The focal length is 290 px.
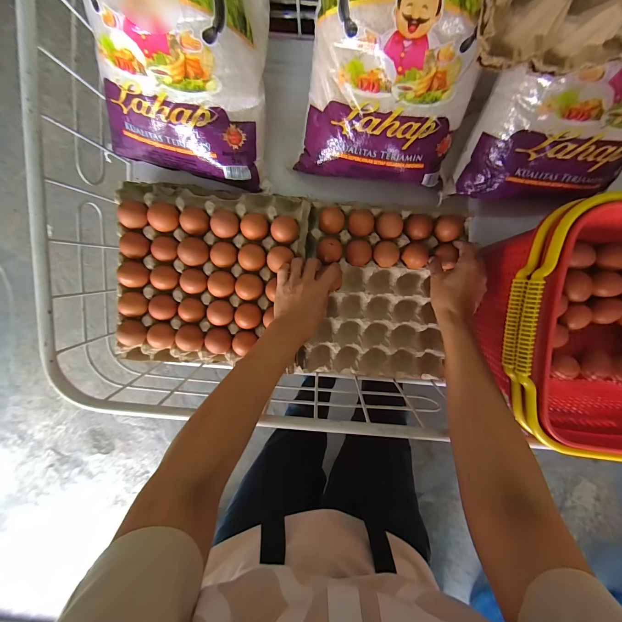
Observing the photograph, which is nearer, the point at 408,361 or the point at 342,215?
the point at 342,215

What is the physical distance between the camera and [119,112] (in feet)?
1.353

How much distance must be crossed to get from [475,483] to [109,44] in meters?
0.648

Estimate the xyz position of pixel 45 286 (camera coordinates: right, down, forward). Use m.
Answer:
(-0.342, -0.032, 0.373)

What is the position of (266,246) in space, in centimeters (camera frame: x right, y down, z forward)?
(-7.2, -10.4, 46.9)

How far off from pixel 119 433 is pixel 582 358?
5.351ft

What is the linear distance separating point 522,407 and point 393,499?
375 millimetres

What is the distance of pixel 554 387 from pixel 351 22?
2.065 feet

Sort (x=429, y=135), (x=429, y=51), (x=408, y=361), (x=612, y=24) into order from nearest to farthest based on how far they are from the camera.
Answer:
(x=612, y=24)
(x=429, y=51)
(x=429, y=135)
(x=408, y=361)

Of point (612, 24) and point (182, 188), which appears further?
point (182, 188)

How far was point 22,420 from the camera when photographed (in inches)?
51.23

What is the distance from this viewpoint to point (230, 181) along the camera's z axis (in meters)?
0.470

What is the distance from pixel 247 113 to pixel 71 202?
0.282 meters

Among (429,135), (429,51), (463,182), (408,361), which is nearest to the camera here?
(429,51)

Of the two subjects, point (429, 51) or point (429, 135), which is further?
point (429, 135)

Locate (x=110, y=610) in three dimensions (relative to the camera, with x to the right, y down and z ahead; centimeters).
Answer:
(-11.6, 17.2, 16.7)

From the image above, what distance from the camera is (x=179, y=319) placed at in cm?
48.8

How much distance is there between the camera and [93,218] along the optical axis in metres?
0.460

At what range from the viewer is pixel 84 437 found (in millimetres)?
1322

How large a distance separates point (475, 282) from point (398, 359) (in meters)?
0.207

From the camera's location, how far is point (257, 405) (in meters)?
0.340

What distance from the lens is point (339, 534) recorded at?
37.6 cm

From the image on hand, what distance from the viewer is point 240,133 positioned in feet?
1.404
